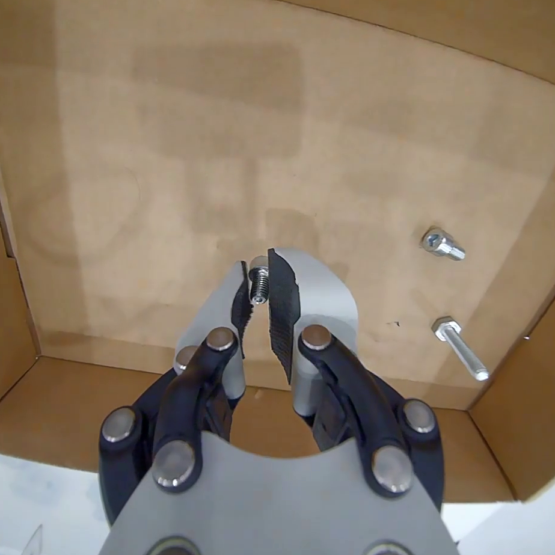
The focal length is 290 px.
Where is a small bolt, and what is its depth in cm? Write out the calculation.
Position in the image: (258, 286)
Opposite edges: (258, 257), (259, 304)
Apparent size = sqrt((259 - 258)**2 + (304 - 257)**2) = 47 px
Actual size ~ 2.2 cm
Depth = focal length * actual size / apparent size = 290 * 2.2 / 47 = 13.6 cm
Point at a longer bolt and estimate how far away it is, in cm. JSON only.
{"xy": [460, 346], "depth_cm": 15.2}
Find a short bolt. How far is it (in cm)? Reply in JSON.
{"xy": [442, 245], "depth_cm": 13.7}
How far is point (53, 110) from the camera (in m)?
0.120
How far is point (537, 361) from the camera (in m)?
0.162
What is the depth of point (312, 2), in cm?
10.0
